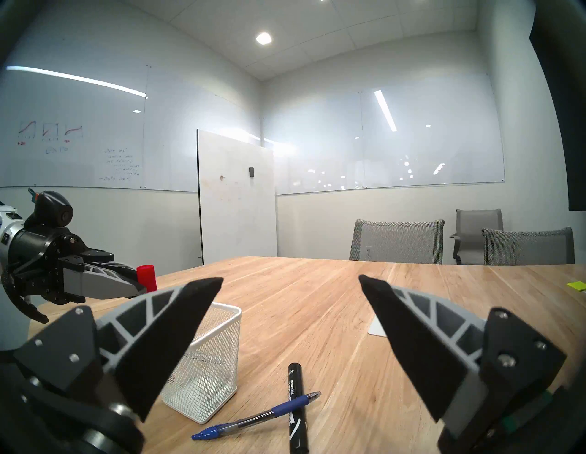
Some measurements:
1. distance from camera to the spot at pixel (302, 118)?
9.9 ft.
2. distance from camera to the spot at pixel (274, 136)?
10.7 ft.
3. distance from camera to the spot at pixel (206, 108)?
8.0 ft.
4. distance from camera to the spot at pixel (263, 20)?
6.8 ft.
5. distance from camera to the spot at pixel (272, 81)?
10.6 ft.
6. distance from camera to the spot at pixel (305, 85)?
9.7 ft.
